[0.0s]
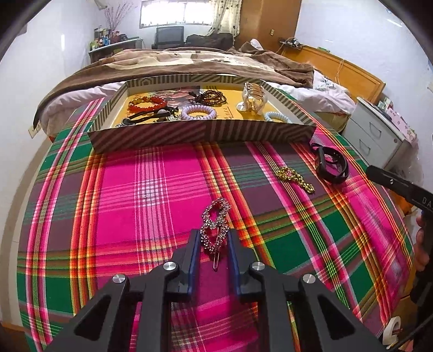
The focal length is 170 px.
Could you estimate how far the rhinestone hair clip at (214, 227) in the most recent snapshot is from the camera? Roughly 0.13 m from the viewpoint.
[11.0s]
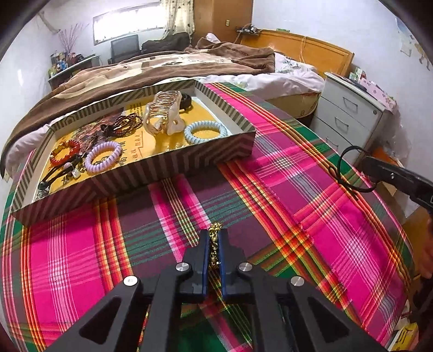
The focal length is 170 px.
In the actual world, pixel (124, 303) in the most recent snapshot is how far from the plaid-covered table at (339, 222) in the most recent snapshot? Roughly 0.19 m in a straight line.
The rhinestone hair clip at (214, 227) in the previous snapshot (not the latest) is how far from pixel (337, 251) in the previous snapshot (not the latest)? Approximately 0.13 m.
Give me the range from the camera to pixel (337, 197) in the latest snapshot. About 0.16 m.
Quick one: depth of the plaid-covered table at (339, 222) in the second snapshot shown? It's roughly 0.14 m from the lens.
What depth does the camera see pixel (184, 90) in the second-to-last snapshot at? 0.33 m.
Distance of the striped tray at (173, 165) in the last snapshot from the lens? It's 0.16 m away.
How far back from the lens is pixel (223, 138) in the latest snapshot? About 0.16 m from the camera.
